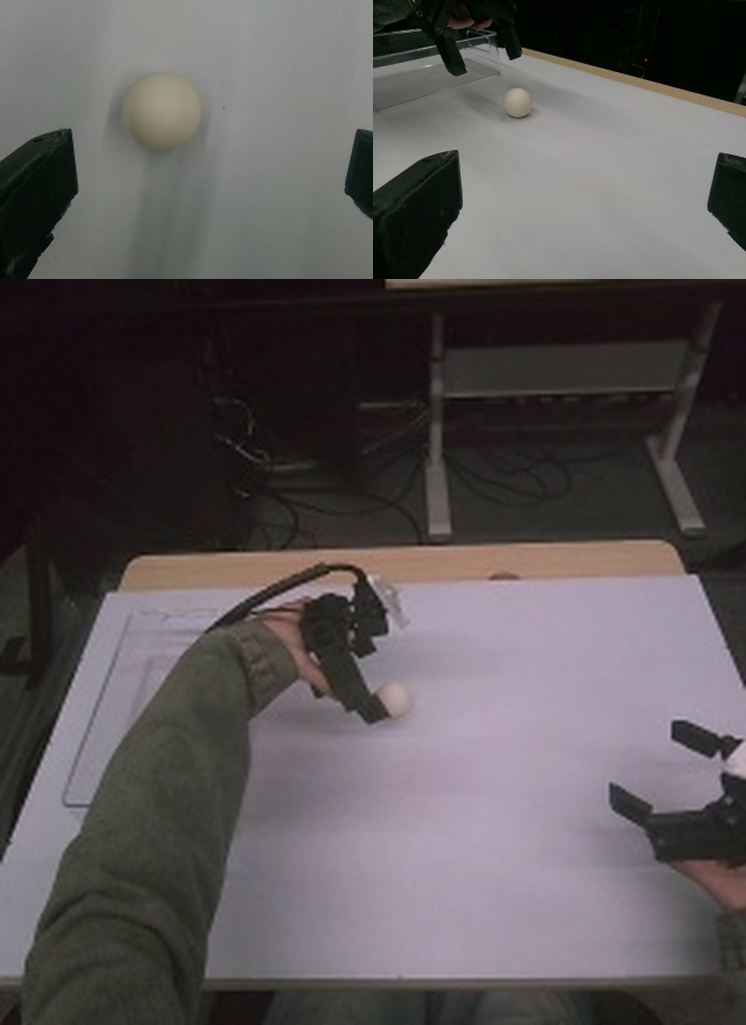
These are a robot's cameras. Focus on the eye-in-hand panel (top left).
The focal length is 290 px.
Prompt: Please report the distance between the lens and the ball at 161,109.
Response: approx. 13.3 centimeters

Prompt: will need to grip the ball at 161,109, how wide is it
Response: approx. 3.9 centimeters

